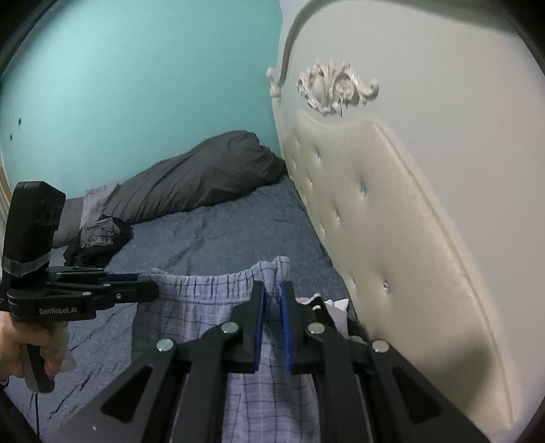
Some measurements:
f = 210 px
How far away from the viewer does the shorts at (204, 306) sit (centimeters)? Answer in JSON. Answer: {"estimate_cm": 15.9}
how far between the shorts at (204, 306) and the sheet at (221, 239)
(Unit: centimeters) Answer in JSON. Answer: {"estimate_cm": 55.5}
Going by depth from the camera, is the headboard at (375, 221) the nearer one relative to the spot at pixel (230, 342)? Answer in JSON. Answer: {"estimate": false}
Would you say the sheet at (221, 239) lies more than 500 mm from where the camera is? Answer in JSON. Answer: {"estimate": true}
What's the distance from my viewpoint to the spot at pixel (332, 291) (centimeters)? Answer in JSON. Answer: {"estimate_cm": 42.6}
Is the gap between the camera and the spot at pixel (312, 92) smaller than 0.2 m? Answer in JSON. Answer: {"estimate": false}
